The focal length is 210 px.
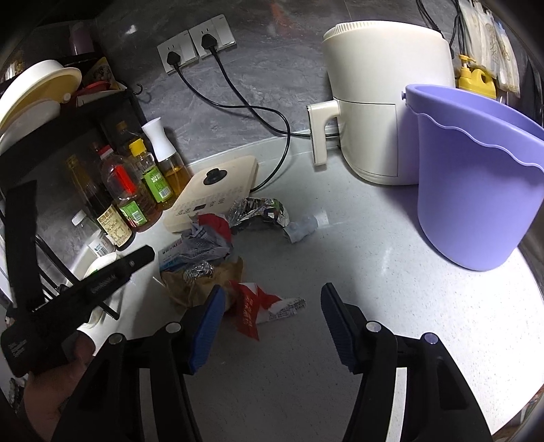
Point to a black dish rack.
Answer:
(51,142)

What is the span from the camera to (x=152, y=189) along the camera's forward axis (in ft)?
1.42

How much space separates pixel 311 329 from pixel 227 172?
1.208ft

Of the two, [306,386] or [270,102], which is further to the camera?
[270,102]

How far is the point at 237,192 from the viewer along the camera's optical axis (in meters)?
0.35

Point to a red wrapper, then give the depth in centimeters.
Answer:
[251,305], 19.0 centimeters

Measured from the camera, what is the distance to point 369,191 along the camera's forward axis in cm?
30.3

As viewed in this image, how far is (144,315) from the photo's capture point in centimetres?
24.2

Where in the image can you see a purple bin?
(476, 176)

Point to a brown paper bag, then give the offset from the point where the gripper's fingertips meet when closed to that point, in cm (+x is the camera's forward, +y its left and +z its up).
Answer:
(204, 278), offset (8.6, 7.4, -1.3)

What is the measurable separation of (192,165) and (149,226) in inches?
7.84

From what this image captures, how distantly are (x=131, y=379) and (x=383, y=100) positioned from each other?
0.33 meters

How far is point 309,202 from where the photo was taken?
12.71 inches

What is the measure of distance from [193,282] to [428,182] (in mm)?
268

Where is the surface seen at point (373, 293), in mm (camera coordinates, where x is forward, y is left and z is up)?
(185, -101, -60)

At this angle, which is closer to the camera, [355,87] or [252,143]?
[355,87]

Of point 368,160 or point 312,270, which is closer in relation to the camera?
point 312,270

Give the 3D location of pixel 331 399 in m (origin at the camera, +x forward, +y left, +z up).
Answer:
(0.124, -0.048, -0.134)

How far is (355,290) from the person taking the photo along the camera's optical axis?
0.640 feet

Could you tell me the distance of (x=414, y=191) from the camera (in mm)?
271

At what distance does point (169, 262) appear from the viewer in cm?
27.2
